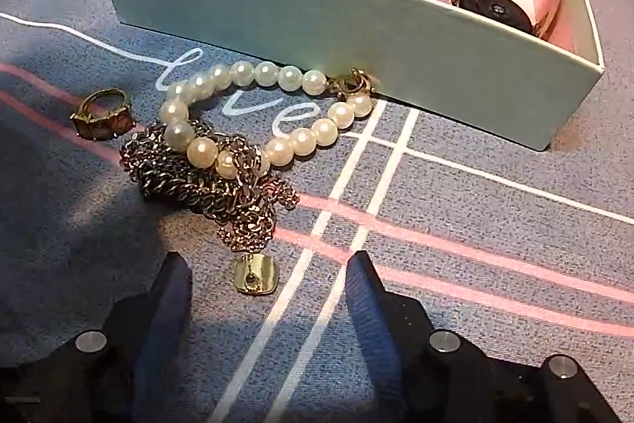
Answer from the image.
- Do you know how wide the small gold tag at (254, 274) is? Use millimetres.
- 14 mm
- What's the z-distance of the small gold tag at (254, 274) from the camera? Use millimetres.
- 122 mm
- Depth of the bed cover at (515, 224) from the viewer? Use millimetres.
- 122 mm
